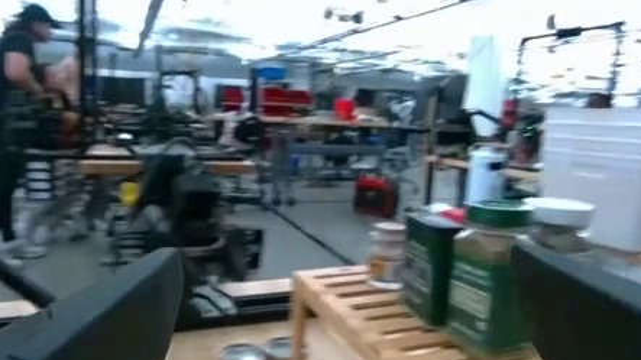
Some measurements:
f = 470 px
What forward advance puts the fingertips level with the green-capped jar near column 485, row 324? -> About 6.6 in
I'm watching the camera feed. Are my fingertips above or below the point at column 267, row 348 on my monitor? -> Above
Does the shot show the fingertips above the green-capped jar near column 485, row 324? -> Yes
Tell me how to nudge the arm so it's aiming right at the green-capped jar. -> Right: 4.4 in / down: 5.5 in
